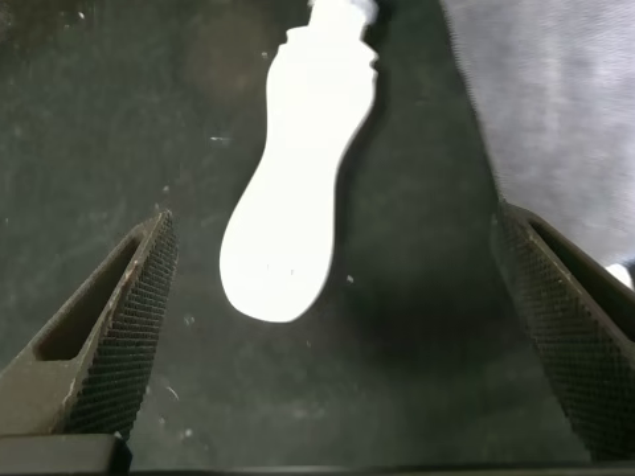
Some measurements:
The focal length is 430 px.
- How far is the tube located at <295, 198> located from the towel located at <599, 119>?
- roughly 13.1 cm
- From the camera, how far is pixel <520, 415>?
- The camera is 24.3 cm from pixel <520, 415>.
- If you stretched a string from pixel <17, 142> straight to pixel <516, 341>, how long would it be?
- Estimated: 27.4 cm.
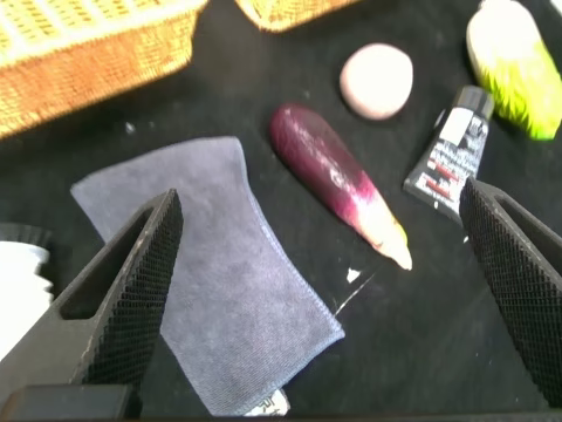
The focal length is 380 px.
- How far is the towel located at <216, 270> located from pixel <436, 353>?
- roughly 19.8 cm
- From the camera, how far is the towel located at <216, 270>?
- The camera is 24.2 cm from the towel located at <216, 270>.
- If you stretched a string from pixel <184, 238> straight to pixel <535, 395>, how long would it be?
- Estimated: 33.6 cm.
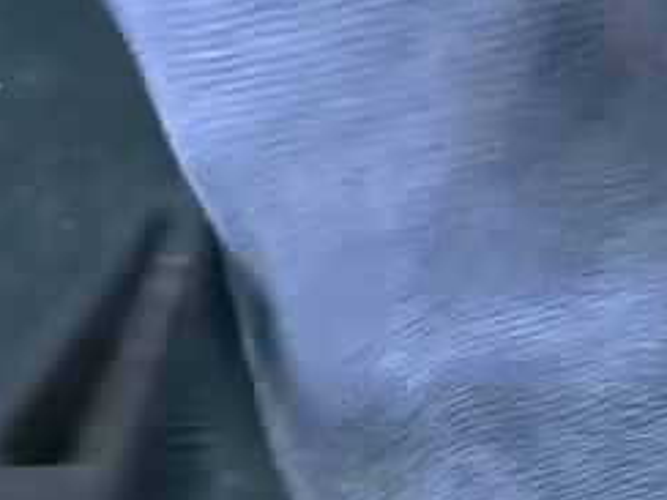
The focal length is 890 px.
- How far is the towel located at <509, 137> located from pixel <578, 17>?
- roughly 1.6 cm
- From the camera, how far is the towel located at <509, 137>?
- The camera is 10.4 cm from the towel located at <509, 137>.
- If you stretched a string from pixel <362, 490> straight to pixel <479, 64>, how long would it be?
- Estimated: 6.2 cm.
